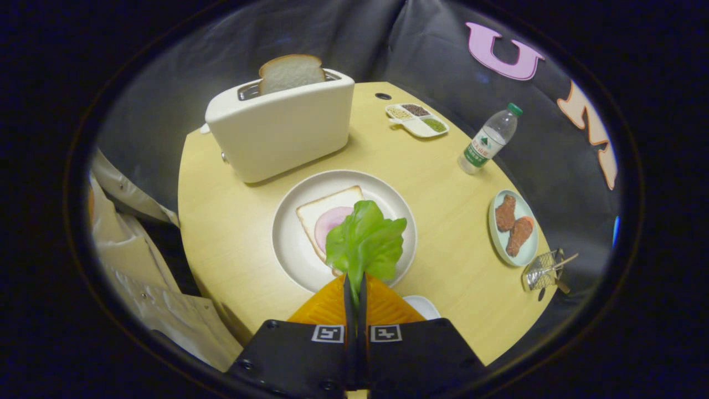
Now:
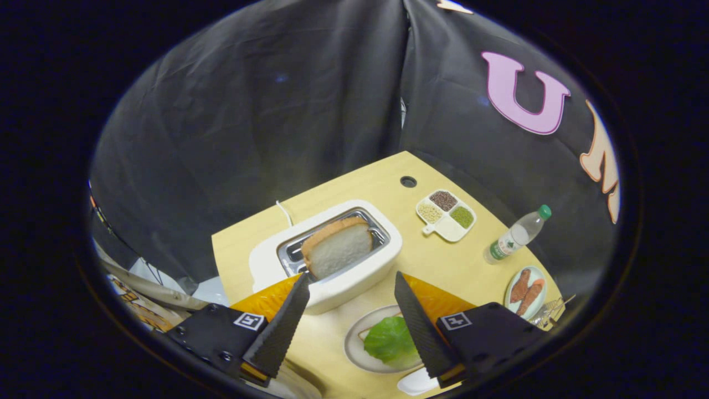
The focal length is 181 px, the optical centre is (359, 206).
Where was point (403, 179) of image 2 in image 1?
[378, 94]
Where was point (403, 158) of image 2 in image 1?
[383, 84]
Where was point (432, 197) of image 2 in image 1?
[404, 105]
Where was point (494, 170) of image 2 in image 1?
[472, 101]
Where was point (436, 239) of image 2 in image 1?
[403, 132]
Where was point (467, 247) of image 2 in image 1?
[438, 150]
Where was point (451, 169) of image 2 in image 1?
[430, 99]
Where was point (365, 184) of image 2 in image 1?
hidden
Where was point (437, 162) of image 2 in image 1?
[417, 93]
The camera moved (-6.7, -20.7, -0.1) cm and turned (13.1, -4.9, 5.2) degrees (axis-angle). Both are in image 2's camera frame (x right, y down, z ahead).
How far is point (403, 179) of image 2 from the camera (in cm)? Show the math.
Same point in image 1: (378, 94)
Lens distortion: too large to triangulate
Estimated depth ≈ 57.7 cm
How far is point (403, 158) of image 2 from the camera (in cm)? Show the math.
Same point in image 1: (383, 84)
Lens distortion: too large to triangulate
Estimated depth ≈ 66.8 cm
